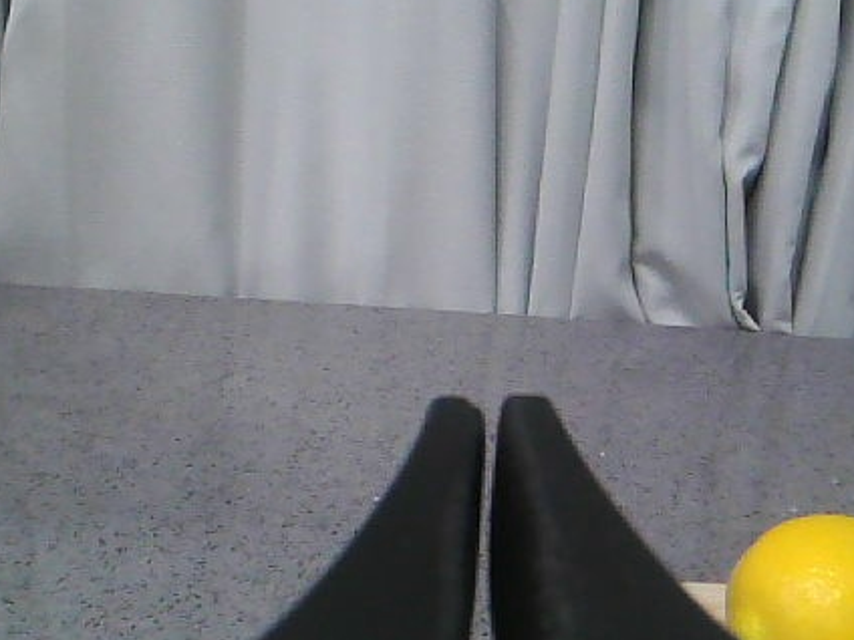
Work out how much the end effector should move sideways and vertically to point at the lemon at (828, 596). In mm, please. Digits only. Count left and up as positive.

(-122, -188)

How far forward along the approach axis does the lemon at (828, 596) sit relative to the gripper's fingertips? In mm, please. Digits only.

182

